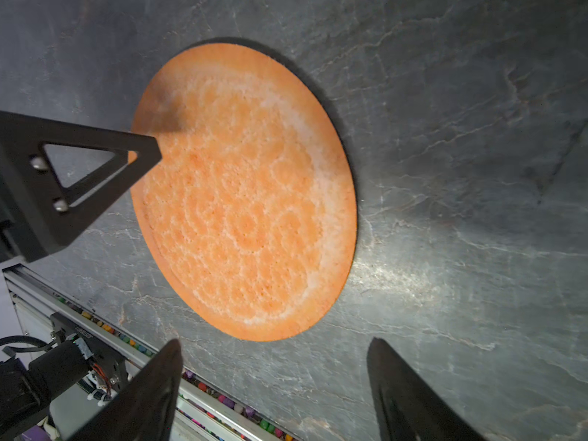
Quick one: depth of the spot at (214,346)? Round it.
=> 25cm.
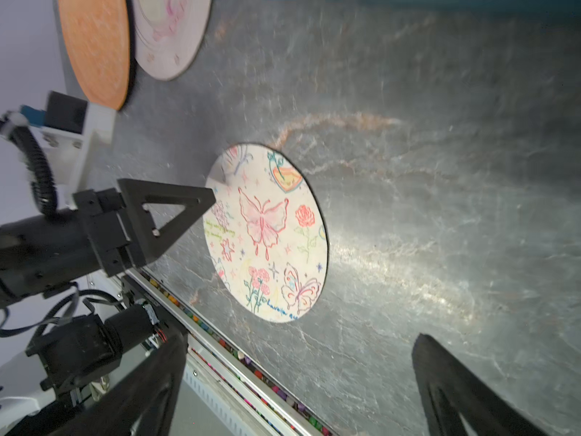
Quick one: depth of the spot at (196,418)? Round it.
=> 46cm.
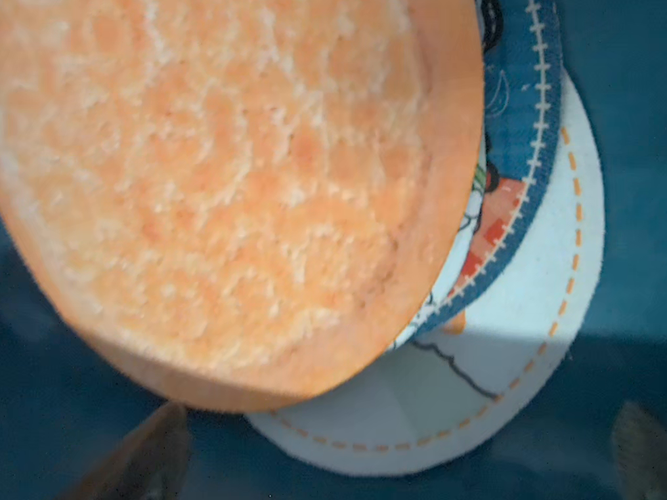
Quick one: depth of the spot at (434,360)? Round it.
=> 17cm.
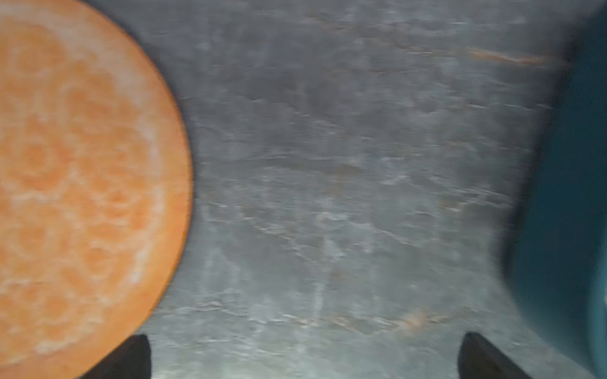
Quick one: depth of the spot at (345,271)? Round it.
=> 20cm.
